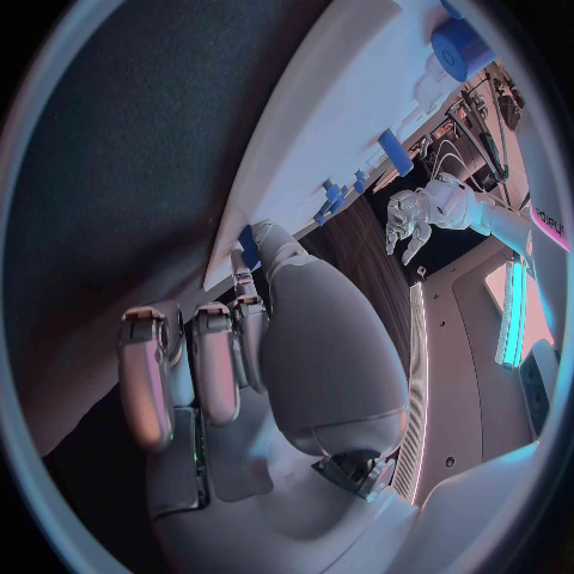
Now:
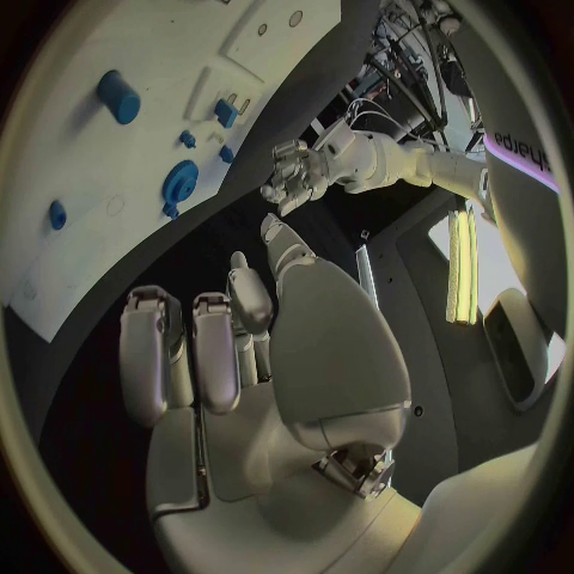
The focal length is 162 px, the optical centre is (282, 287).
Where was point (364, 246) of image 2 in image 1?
[419, 284]
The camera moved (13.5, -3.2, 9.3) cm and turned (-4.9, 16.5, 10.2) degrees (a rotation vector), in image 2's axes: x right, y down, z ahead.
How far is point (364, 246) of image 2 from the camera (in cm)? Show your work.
Same point in image 1: (419, 284)
Lens distortion: too large to triangulate
Depth by eye ≈ 297.0 cm
